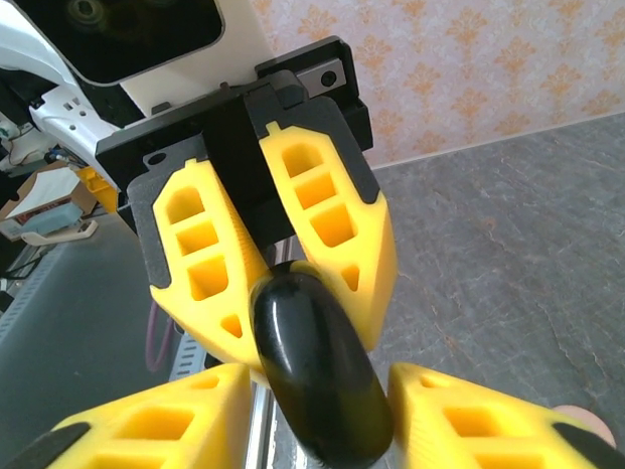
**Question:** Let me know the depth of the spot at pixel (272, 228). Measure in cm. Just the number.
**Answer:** 15.3

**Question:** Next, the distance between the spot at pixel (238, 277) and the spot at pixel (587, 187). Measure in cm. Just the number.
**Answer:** 54.3

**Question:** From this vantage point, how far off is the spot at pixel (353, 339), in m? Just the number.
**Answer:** 0.079

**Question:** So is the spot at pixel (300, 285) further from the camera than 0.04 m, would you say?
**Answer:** yes

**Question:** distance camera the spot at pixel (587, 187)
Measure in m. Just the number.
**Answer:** 0.492

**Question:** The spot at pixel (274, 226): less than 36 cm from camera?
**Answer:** yes

